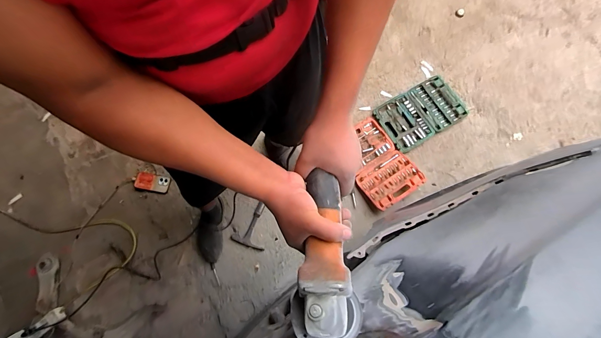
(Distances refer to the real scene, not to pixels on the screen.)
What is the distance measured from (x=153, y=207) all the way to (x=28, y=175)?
627mm

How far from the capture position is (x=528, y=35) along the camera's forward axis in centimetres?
151.8

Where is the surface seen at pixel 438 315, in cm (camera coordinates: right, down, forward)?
(18.0, 19.1, 38.1)

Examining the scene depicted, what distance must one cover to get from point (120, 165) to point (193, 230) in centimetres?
48.3

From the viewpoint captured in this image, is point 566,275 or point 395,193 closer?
point 566,275

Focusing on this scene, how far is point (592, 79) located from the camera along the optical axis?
150.0cm

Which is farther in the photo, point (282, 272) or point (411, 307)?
point (282, 272)

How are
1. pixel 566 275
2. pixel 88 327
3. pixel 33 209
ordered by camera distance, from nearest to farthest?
pixel 566 275
pixel 88 327
pixel 33 209

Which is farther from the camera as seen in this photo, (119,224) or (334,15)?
(119,224)

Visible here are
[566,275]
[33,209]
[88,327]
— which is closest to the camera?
[566,275]

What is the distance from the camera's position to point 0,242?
117.0 centimetres

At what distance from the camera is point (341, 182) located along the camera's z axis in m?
0.443

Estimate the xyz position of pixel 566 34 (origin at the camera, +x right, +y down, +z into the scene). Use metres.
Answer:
(1.414, -0.714, 1.578)

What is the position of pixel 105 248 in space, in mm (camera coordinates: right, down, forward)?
(-847, 346, 1243)

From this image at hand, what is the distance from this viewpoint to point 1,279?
107.4 cm

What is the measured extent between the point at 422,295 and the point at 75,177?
1488mm

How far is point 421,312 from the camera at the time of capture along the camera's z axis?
405 millimetres

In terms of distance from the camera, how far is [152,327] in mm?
1181

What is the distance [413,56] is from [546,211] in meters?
1.250

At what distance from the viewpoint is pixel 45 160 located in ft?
4.607

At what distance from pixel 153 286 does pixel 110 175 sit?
0.559 m

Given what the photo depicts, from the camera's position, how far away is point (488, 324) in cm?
33.7

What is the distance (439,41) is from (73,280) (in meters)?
2.026
